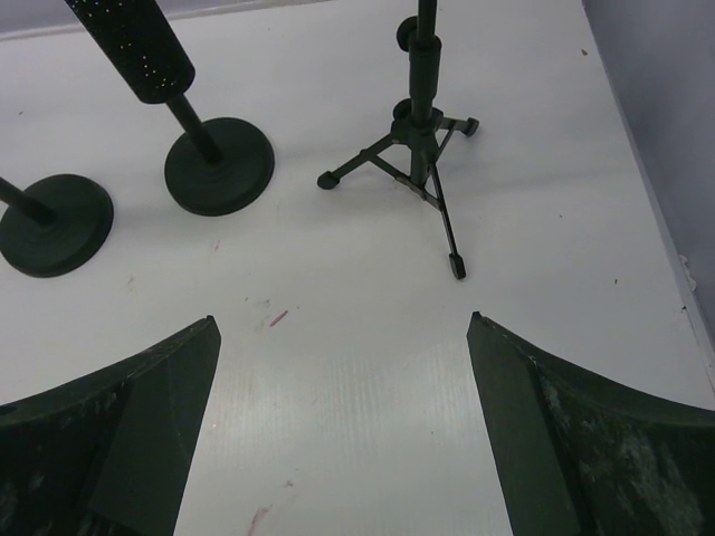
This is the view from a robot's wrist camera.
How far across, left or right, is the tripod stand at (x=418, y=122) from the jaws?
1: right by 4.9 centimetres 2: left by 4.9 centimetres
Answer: 1
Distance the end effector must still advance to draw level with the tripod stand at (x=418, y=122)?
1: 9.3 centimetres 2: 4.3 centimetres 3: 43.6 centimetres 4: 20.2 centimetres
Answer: 4
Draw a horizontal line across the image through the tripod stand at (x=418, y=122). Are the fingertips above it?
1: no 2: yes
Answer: 1
